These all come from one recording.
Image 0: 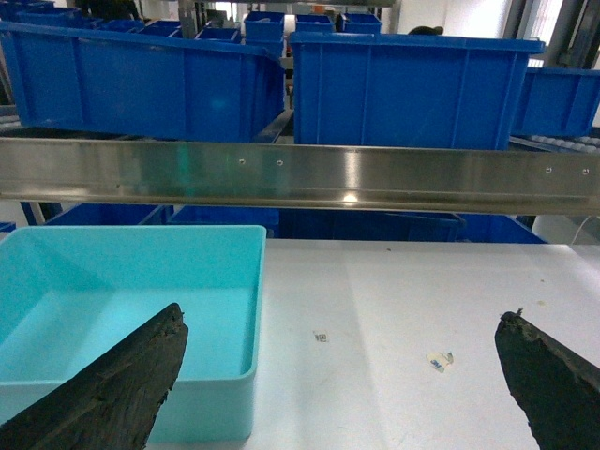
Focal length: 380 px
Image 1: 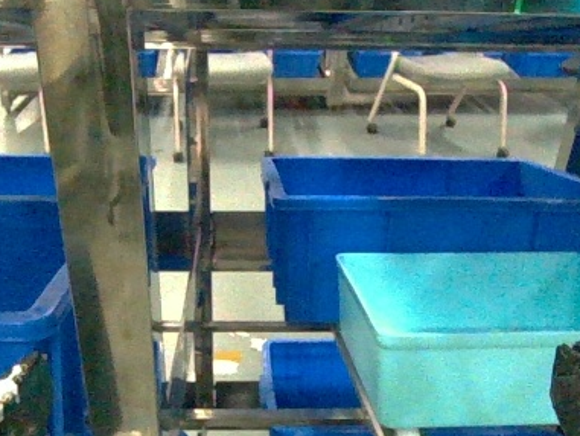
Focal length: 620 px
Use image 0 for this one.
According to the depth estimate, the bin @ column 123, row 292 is 52.1 cm from the camera.
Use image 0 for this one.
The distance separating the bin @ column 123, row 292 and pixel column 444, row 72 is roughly 54.0 cm.
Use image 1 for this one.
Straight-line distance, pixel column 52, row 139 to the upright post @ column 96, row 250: 5.2 cm.
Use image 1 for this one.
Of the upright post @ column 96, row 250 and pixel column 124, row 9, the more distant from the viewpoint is the upright post @ column 96, row 250.
